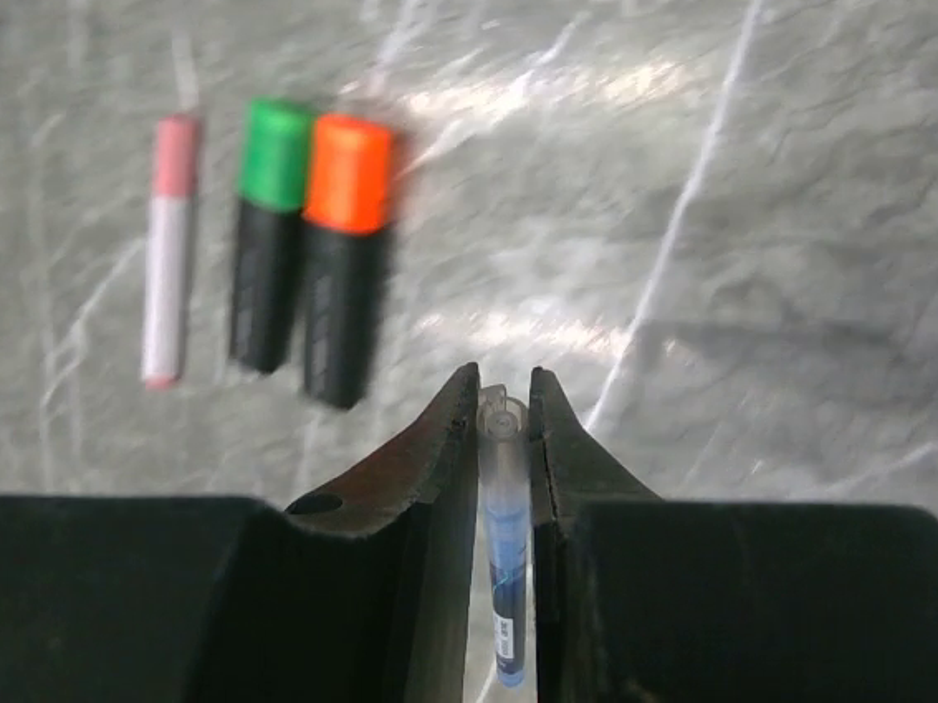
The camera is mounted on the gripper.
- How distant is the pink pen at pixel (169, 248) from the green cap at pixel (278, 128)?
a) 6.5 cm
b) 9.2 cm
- b)
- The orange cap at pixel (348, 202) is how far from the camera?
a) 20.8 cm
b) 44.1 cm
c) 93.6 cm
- a)
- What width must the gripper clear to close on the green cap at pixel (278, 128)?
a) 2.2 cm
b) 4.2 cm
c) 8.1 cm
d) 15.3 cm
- a)
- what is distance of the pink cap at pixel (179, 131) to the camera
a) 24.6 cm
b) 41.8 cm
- a)
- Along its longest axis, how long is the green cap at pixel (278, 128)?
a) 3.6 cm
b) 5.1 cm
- a)
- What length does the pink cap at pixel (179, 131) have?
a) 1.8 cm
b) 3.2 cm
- b)
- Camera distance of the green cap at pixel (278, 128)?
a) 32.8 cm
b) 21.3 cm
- b)
